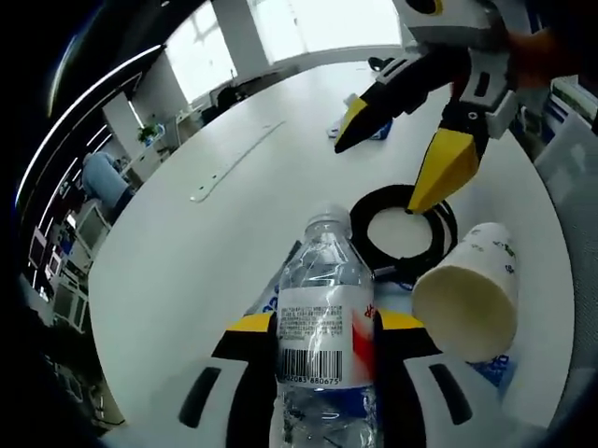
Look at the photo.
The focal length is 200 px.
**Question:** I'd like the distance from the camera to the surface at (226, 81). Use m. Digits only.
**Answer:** 2.35

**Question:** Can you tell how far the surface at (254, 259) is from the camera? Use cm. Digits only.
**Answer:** 20

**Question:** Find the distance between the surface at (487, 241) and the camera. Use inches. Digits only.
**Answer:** 3

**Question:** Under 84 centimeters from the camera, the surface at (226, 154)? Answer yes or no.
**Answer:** Yes

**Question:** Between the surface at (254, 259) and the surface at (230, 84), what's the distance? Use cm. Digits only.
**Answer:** 287

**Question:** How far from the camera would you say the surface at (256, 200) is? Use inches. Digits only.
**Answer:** 10

